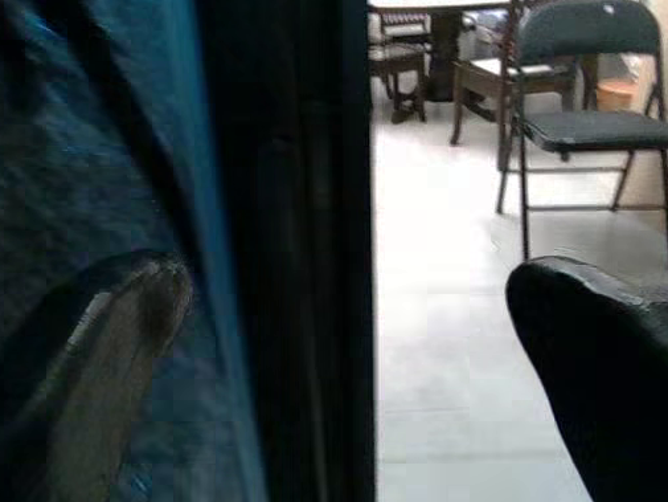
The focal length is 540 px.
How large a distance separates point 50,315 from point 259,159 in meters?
0.138

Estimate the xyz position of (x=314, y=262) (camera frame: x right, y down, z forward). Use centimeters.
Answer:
(-1.0, 0.5, 24.5)

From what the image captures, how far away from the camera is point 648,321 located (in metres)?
0.072

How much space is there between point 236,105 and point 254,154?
0.020 m

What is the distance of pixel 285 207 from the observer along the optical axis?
0.210 meters

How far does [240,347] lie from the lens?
243mm

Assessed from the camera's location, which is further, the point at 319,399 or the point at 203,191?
the point at 319,399

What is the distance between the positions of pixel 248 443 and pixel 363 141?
0.162m

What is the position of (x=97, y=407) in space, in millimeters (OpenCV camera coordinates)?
(-30, 20, 67)

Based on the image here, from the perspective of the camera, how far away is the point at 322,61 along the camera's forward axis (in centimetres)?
21.5

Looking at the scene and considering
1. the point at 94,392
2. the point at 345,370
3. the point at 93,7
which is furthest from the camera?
the point at 345,370

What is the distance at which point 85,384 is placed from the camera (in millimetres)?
63

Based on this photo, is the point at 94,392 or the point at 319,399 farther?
the point at 319,399

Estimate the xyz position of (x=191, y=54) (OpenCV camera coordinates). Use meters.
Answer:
(-0.049, -0.067, 0.176)

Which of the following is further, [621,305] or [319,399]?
[319,399]

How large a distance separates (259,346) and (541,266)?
6.69 inches

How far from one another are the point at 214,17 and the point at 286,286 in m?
0.111

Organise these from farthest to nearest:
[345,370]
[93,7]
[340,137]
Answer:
[345,370] > [340,137] > [93,7]

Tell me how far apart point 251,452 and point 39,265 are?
148 millimetres

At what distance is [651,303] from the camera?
0.075 metres

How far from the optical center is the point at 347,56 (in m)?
0.222

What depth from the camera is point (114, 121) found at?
0.590 feet

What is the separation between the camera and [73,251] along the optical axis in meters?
0.192
